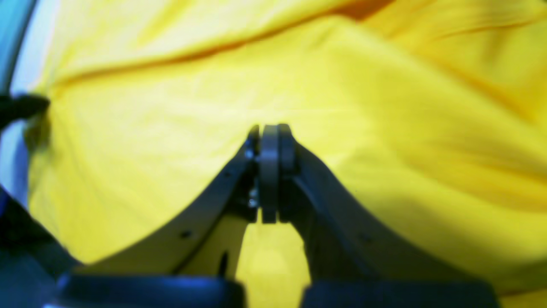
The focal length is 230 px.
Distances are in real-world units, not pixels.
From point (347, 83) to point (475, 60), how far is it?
0.234 ft

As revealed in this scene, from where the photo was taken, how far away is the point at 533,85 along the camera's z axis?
0.401 ft

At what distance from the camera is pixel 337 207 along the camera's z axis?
0.068 m

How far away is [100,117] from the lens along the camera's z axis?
275mm

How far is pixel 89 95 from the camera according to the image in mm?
288

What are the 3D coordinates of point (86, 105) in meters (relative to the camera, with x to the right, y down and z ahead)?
(-0.234, -0.060, 0.290)

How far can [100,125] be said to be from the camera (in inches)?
10.80

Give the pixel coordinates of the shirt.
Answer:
[384,128]

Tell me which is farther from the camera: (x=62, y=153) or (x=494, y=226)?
(x=62, y=153)

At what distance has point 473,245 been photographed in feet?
0.423

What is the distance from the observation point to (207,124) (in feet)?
0.686

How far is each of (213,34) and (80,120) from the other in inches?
8.52

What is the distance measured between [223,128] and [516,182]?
0.194m

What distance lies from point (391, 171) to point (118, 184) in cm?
26.8

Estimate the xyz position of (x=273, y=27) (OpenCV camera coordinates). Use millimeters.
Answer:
(0, -101, 187)

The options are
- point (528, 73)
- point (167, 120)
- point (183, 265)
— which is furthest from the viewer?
point (167, 120)

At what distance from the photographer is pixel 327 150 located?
0.540ft

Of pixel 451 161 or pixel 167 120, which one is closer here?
pixel 451 161
